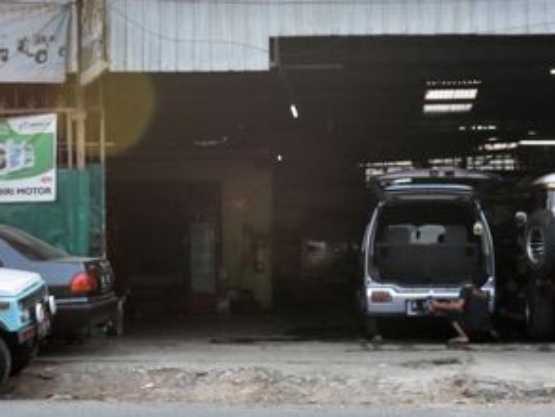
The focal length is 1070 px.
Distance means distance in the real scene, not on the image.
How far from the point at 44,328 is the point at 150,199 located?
1211cm

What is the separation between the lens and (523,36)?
52.4 ft

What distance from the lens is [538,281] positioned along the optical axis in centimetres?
1591

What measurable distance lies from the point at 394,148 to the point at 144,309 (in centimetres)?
1079

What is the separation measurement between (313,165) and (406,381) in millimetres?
15329

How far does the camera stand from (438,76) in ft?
64.7

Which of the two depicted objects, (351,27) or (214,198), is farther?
(214,198)

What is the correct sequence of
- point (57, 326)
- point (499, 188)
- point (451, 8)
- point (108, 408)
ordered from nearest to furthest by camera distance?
point (108, 408) → point (57, 326) → point (451, 8) → point (499, 188)

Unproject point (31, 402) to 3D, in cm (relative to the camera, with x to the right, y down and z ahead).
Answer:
(-247, 194, 1078)

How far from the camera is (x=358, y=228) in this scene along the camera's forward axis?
83.3 ft

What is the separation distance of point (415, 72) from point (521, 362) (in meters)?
7.51

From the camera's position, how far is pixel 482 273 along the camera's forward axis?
15941 mm

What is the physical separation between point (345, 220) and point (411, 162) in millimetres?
7246

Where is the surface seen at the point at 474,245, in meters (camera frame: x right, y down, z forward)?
(3.04, 0.57, 16.63)

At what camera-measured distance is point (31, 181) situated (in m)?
15.8

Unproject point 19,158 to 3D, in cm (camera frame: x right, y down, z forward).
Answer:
(-382, -75, 1587)

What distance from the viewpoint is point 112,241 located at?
76.6ft

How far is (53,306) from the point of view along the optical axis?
12.6 meters

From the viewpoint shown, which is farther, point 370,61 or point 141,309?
point 141,309

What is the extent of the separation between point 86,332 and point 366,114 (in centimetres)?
1262

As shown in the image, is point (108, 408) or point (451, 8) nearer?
point (108, 408)

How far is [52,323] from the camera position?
12.7 m

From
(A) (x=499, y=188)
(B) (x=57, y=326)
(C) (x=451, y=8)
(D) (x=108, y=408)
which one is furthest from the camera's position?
(A) (x=499, y=188)
